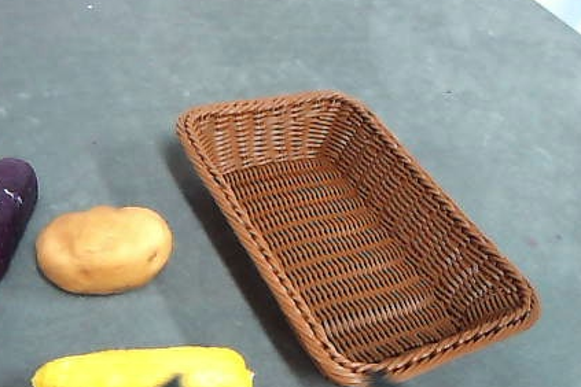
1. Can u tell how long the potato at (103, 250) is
9.1 centimeters
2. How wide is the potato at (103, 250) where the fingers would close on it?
6.2 centimeters
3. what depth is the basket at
51.8 centimeters
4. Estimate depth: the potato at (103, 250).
42.4 centimeters
